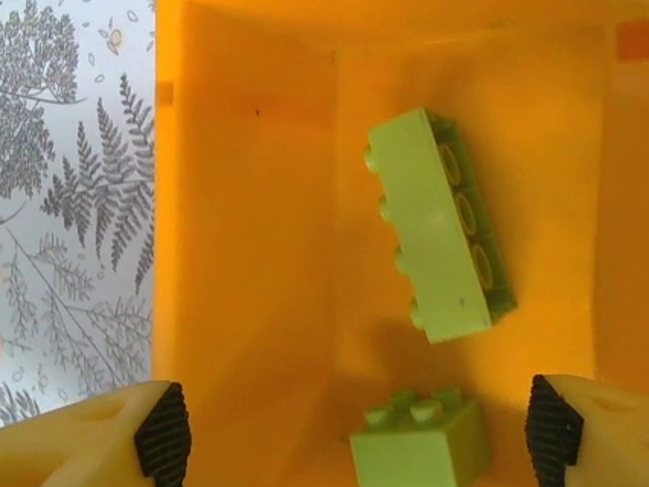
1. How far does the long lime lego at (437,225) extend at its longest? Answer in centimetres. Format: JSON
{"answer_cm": 6.3}
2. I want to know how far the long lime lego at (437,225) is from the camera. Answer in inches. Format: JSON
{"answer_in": 6.5}
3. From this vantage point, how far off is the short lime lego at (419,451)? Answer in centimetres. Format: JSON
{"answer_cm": 16.5}
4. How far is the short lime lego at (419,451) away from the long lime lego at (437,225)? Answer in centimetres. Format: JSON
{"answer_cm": 6.3}
